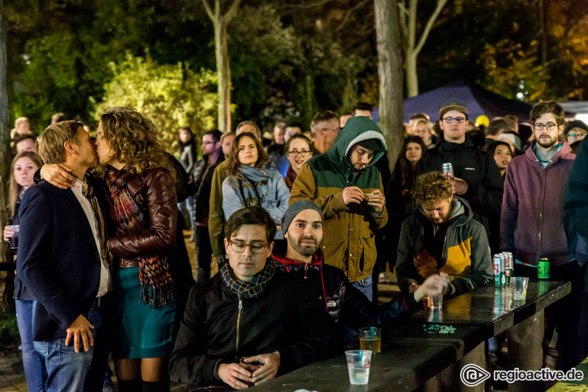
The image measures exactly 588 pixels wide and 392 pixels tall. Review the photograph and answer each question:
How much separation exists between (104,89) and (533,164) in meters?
21.4

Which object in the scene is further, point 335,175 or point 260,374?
point 335,175

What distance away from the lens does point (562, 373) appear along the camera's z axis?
5.43 metres

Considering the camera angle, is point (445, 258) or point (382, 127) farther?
point (382, 127)

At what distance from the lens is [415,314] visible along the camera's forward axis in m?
5.14

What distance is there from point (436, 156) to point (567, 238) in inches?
55.2

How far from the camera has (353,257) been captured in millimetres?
6008

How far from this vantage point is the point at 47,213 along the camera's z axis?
14.0 feet

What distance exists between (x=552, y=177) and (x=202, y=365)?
373 cm

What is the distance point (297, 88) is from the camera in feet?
94.5

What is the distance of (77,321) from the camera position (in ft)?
14.1

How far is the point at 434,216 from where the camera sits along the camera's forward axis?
20.4ft

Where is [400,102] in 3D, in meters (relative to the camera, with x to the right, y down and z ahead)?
(2.02, -1.77, 15.01)

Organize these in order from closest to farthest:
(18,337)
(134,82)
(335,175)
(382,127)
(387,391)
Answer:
(387,391) < (335,175) < (18,337) < (382,127) < (134,82)

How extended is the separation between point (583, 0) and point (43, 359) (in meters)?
32.7

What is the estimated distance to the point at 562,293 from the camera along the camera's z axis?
6.21m

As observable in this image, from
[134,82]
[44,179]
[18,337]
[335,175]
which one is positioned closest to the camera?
[44,179]

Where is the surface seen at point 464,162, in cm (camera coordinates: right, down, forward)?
(154, -30, 714)

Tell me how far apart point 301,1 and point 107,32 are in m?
7.99

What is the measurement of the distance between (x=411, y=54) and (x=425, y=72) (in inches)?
238

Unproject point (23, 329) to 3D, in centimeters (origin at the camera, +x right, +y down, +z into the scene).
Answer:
(-178, 88, 520)

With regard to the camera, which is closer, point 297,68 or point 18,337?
point 18,337

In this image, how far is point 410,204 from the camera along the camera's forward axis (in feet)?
29.3
